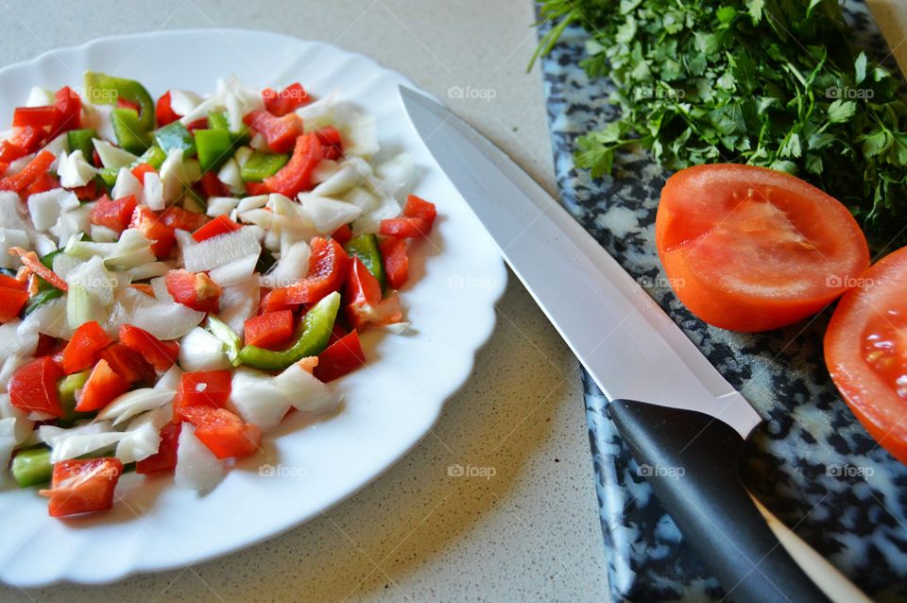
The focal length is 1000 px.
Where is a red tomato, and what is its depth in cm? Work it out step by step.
Pixel: (755, 246)
Edges: (655, 225), (864, 268)
Span in the image = sqrt((864 - 655)^2 + (268 - 225)^2) = 213 px
True span ≈ 7.0 cm
Distance = focal length * true span / span in the image = 1000 * 7.0 / 213 = 32.9 cm
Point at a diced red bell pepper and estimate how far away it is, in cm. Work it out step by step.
Pixel: (316, 280)
Edges: (265, 311), (345, 251)
Span in the image = sqrt((345 - 265)^2 + (311 - 251)^2) = 100 px
True span ≈ 3.4 cm
Distance = focal length * true span / span in the image = 1000 * 3.4 / 100 = 34.0 cm
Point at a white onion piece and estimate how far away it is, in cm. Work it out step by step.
Pixel: (196, 463)
Edges: (182, 423), (206, 491)
Span in the image = sqrt((206 - 182)^2 + (491 - 423)^2) = 72 px
True span ≈ 2.2 cm
Distance = focal length * true span / span in the image = 1000 * 2.2 / 72 = 30.6 cm
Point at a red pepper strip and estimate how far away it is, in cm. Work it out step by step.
Pixel: (39, 267)
Edges: (11, 247), (67, 290)
Span in the image = sqrt((67 - 11)^2 + (290 - 247)^2) = 71 px
True span ≈ 2.4 cm
Distance = focal length * true span / span in the image = 1000 * 2.4 / 71 = 33.8 cm
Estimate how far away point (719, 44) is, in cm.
38.6
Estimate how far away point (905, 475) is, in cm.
30.9
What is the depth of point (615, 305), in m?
0.34
